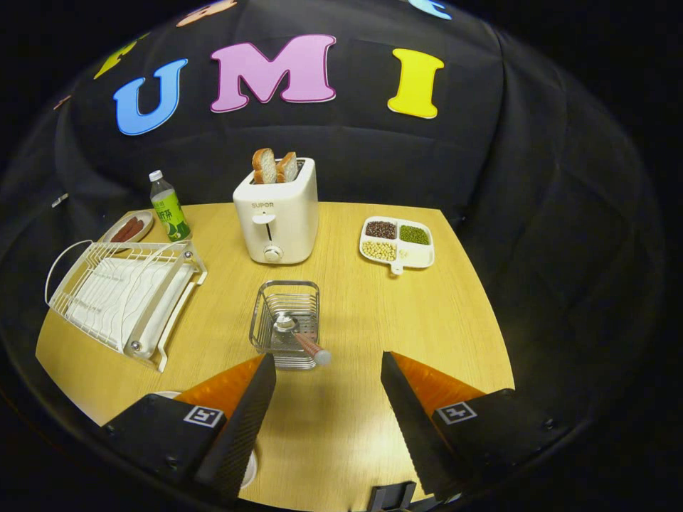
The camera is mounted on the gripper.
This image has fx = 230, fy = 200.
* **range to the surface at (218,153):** 55.7 cm
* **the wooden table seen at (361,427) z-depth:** 20.7 cm
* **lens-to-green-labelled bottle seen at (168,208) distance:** 39.4 cm
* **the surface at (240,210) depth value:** 34.4 cm
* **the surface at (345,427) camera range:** 20.7 cm
